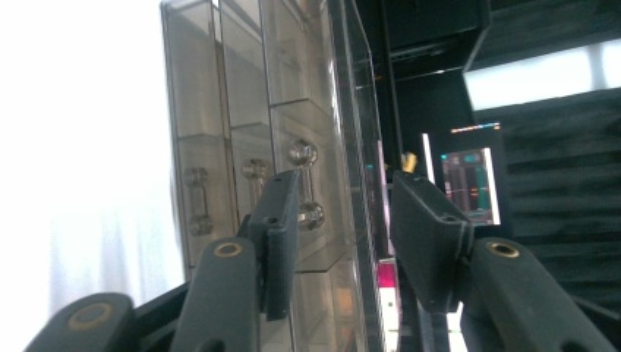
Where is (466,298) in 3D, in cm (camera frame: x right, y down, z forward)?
(3.4, 2.7, 6.9)

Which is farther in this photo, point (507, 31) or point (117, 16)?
point (507, 31)

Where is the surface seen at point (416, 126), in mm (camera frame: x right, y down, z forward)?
(469, -215, 1401)

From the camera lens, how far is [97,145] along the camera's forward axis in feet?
0.450

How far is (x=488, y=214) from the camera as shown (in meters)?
1.260

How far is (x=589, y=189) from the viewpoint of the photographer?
1.384 meters

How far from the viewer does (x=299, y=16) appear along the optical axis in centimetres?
16.5

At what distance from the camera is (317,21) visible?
162mm

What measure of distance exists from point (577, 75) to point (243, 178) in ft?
5.751

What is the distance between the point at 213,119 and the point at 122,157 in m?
0.048

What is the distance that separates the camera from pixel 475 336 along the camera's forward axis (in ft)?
0.208

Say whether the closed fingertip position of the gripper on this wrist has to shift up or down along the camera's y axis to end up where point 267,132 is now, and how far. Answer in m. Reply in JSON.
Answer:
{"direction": "up", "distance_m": 0.028}

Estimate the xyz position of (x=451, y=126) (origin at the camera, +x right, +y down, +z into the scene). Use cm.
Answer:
(60.2, -20.7, 134.9)

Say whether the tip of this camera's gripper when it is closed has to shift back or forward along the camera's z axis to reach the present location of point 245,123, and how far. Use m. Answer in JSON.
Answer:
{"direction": "forward", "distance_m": 0.054}

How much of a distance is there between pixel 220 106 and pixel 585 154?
174.0 cm

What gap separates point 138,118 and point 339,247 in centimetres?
11.9

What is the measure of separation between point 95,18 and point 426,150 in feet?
4.325

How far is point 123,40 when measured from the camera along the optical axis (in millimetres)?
157

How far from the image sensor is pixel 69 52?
0.130 m

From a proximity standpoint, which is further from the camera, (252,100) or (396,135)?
(396,135)

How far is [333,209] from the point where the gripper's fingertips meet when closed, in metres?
0.039

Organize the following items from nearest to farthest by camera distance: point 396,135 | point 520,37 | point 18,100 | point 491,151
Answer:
point 18,100
point 396,135
point 491,151
point 520,37

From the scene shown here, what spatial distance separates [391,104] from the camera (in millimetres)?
1047

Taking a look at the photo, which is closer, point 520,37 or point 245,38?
point 245,38

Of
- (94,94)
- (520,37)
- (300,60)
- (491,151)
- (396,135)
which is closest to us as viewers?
(94,94)

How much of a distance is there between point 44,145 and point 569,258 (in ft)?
6.073

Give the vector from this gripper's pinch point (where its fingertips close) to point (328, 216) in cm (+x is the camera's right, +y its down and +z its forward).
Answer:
(0.0, 1.2, 3.7)
